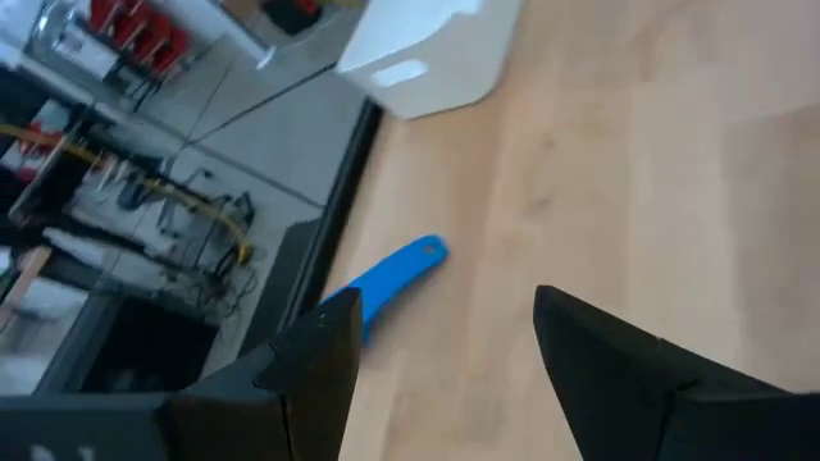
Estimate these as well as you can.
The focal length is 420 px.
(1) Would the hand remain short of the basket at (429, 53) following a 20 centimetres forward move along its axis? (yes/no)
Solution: yes
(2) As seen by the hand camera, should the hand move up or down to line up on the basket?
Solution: up
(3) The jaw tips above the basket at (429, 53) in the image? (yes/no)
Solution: no
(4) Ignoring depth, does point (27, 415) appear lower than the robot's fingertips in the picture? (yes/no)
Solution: yes
